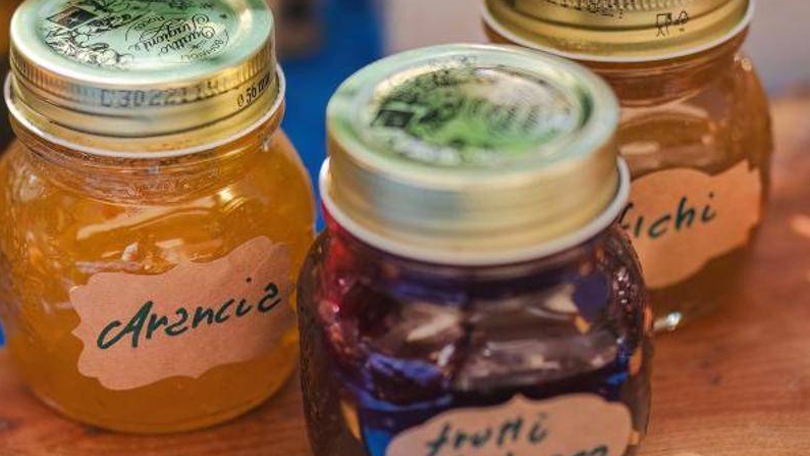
How much is the distance from the gold metal jar lid @ (471, 156) to the glass jam jar @ (475, 299) (centimeters)? No need to be exact. About 3cm
Compute the depth of the gold metal jar lid @ (471, 156) in camera coordinates. Answer in centimeters. No need to be exact. About 55cm
From where this photo was taken, how far away is the glass jam jar @ (475, 299) (centimeters)? No need to be exact. About 56cm
the depth at the orange marmalade jar @ (147, 201) (centimeters)? No need to be exact. About 61cm
depth from camera for pixel (99, 36)
Answer in centimeters. No need to be exact. About 61cm
closest to cam between pixel (196, 429) and pixel (536, 165)? Pixel (536, 165)
